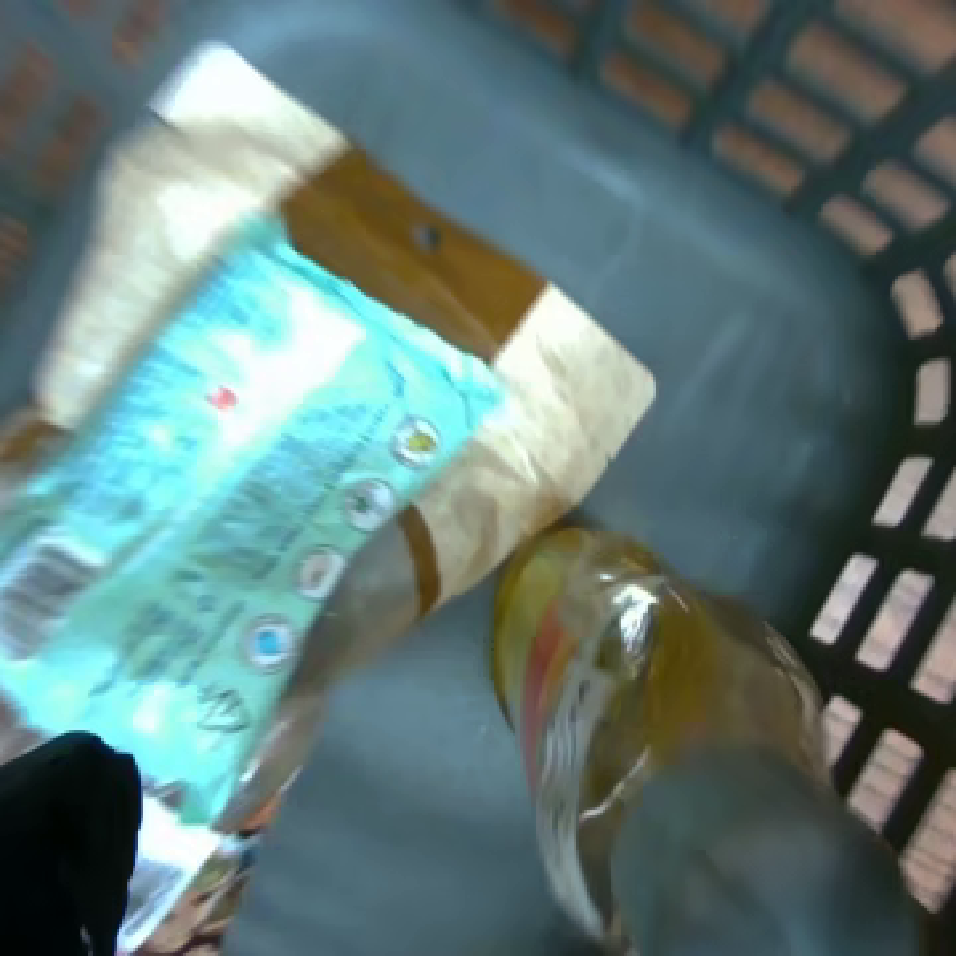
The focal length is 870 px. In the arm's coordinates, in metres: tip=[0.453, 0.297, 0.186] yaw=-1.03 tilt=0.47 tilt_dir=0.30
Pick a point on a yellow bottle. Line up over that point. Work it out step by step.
Yellow bottle: pixel (710, 853)
Going straight down, the gripper lands at: (468, 595)
Gap right in the picture ~ 0.019 m
Gap up in the picture ~ -0.005 m
Picture right, in the arm's axes = (cos(yaw), sin(yaw)) = (cos(-1.03), sin(-1.03)) = (0.515, -0.857)
Picture up, in the arm's axes = (-sin(yaw), cos(yaw)) = (0.857, 0.515)
Move = gap right * picture right + gap up * picture up = 0.019 * (0.515, -0.857) + (-0.005) * (0.857, 0.515) = (0.006, -0.019) m
Target = tip + move = (0.453, 0.297) + (0.006, -0.019) = (0.459, 0.278) m
Length of the move = sqrt(0.006**2 + (-0.019)**2) = 0.01992 m
Already lined up (within 0.02 m)? 0.01992 < 0.02, so yes
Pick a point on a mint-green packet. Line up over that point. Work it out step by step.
Mint-green packet: pixel (126, 606)
Going straight down, the gripper lands at: (468, 595)
Gap right in the picture ~ -0.077 m
Gap up in the picture ~ 0.006 m
Picture right, in the arm's axes = (cos(yaw), sin(yaw)) = (cos(-1.03), sin(-1.03)) = (0.515, -0.857)
Picture up, in the arm's axes = (-sin(yaw), cos(yaw)) = (0.857, 0.515)
Move = gap right * picture right + gap up * picture up = -0.077 * (0.515, -0.857) + 0.006 * (0.857, 0.515) = (-0.035, 0.069) m
Target = tip + move = (0.453, 0.297) + (-0.035, 0.069) = (0.418, 0.366) m
Length of the move = sqrt((-0.035)**2 + 0.069**2) = 0.077 m
Already lined up (within 0.02 m)? 0.077 >= 0.02, so no
